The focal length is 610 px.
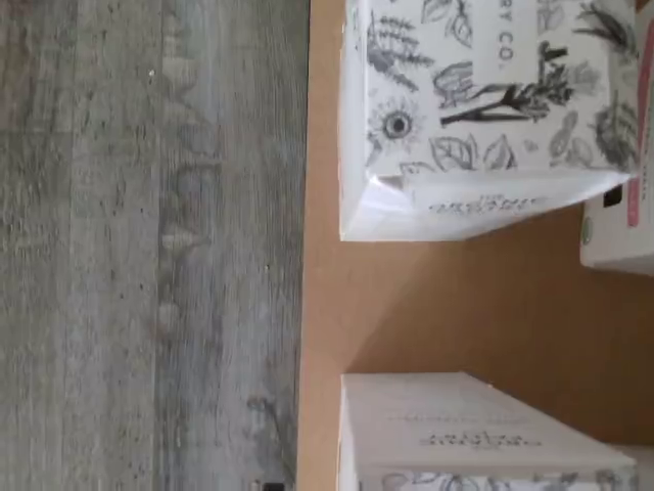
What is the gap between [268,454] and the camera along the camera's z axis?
0.39 m

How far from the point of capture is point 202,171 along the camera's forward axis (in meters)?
0.40

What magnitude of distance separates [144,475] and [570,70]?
34.5 centimetres

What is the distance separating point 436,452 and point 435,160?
7.0cm

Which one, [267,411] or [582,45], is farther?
[267,411]

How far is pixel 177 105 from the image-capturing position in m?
0.40

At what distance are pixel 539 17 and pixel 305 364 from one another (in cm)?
22.1

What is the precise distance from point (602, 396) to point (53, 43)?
1.266 ft

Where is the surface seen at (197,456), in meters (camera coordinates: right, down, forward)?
(-0.086, 0.124, 0.385)

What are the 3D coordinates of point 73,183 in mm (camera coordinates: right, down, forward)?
(-165, -46, 389)

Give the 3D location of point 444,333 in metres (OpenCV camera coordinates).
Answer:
(0.057, 0.041, 0.325)

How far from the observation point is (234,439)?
38.7 centimetres

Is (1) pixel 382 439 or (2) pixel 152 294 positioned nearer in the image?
(1) pixel 382 439

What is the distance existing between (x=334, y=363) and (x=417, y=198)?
7.21 inches

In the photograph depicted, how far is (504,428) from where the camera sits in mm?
175

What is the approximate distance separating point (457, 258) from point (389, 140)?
19.4 centimetres

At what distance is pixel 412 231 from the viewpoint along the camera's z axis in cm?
26.2

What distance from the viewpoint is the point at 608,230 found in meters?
0.29

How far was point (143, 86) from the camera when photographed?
0.40 metres

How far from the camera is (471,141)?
139 mm

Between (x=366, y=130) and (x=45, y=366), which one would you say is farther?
(x=45, y=366)

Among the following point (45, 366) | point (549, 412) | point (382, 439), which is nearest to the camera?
point (382, 439)

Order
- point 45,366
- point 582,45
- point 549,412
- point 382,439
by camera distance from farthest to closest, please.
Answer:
point 45,366
point 549,412
point 382,439
point 582,45
